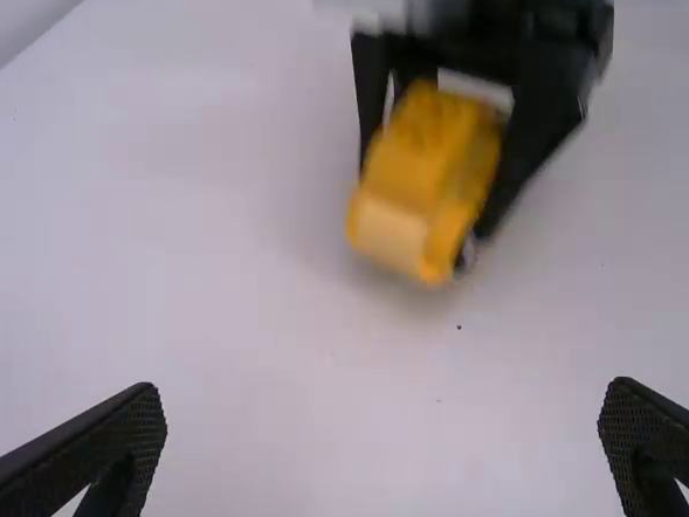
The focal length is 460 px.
Operator: State the lateral offset of the taxi with respect to the gripper tips. Measure in metres. Number only. Positive means right.
Robot: 0.016
Operator: What is the projected distance from the fingertips to the taxi along the approach direction? Measure in metres. Number only.
Robot: 0.108
